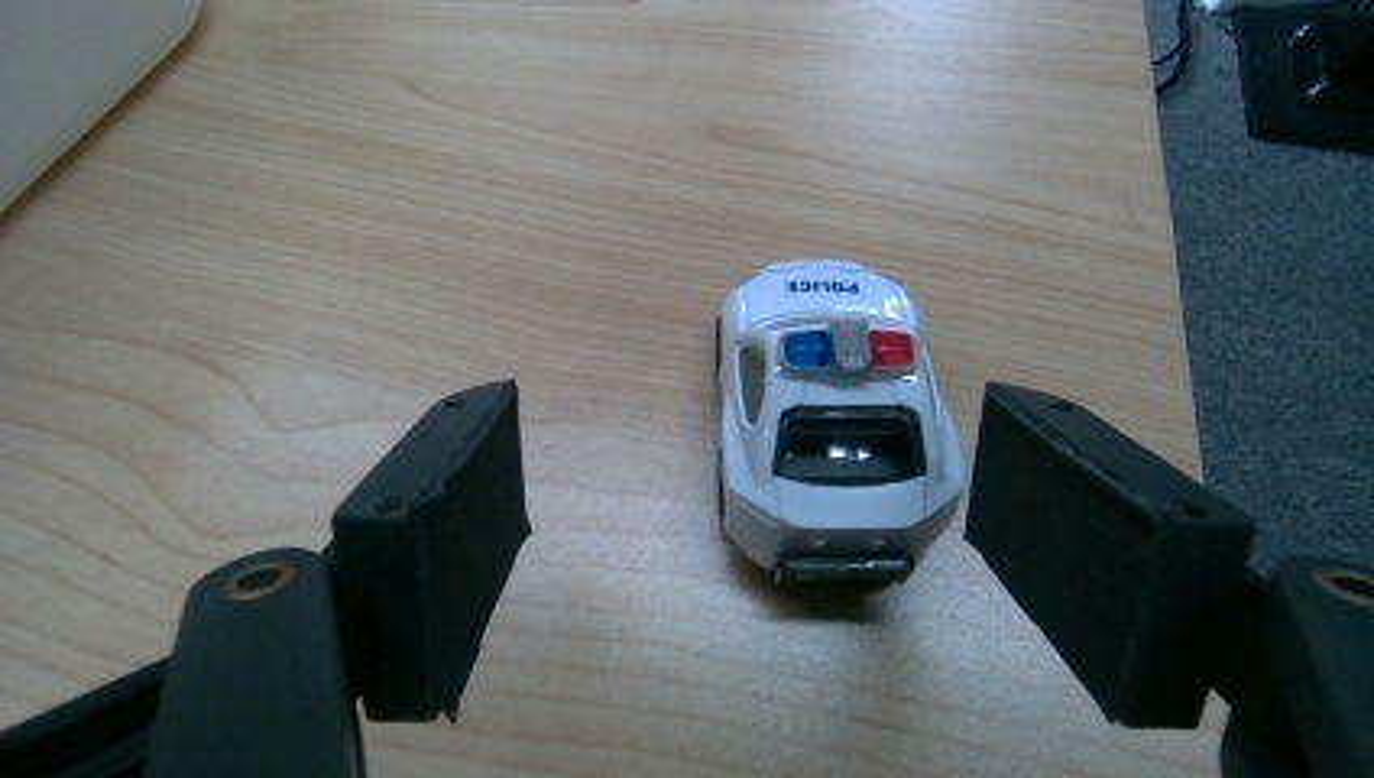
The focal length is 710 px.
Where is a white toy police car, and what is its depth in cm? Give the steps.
Pixel: (834, 426)
Opposite edges: (725, 424), (951, 419)
Apparent span = √((951 - 725)² + (424 - 419)²) = 226 px
True span ≈ 3.7 cm
Distance from the camera = focal length × true span / apparent span = 710 × 3.7 / 226 = 11.6 cm
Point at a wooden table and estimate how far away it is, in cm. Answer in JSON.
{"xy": [490, 196], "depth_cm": 18.2}
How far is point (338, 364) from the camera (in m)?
0.16
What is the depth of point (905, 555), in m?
0.11
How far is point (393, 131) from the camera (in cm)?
19.5
